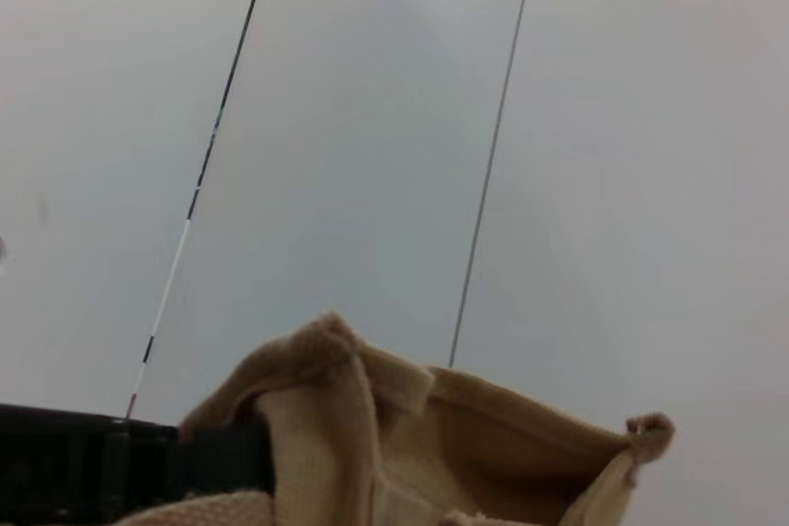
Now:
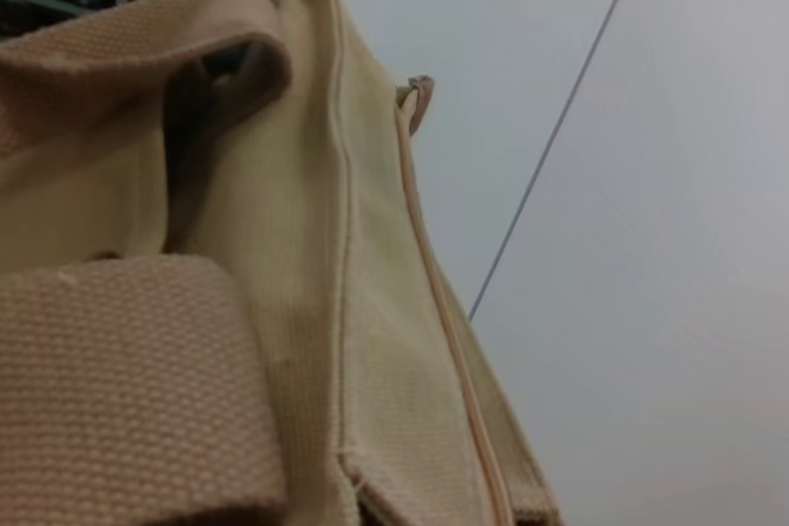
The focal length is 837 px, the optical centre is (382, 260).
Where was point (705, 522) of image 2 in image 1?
out of view
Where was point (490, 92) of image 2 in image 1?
[397, 302]
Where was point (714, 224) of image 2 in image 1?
[603, 384]
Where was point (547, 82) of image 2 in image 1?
[442, 287]
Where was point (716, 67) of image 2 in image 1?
[571, 255]
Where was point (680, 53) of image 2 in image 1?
[541, 248]
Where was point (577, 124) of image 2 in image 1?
[474, 318]
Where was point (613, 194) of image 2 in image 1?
[518, 373]
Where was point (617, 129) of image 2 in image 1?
[508, 317]
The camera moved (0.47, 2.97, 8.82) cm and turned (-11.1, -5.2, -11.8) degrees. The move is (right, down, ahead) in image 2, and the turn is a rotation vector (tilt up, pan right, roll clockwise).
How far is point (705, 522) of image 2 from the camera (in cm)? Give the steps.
Same point in image 1: out of view, so can't triangulate
Estimated depth ≈ 43.9 cm
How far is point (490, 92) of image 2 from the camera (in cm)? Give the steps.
Same point in image 1: (397, 302)
Lens distortion: small
Without the rotation = (397, 302) rotated by (11.1, 5.2, 11.8) degrees = (481, 150)
Shift in y = 150 − 92 = 58 px
Pixels from centre = 150 − 260 = -110 px
Depth = (focal length × move down − pixels from centre × move ahead) / shift = (837 × 2.97 − (-110) × 8.82) / 58 = (2485.89 − (-970.2)) / 58 = 3456.09 / 58 = 59.6 cm
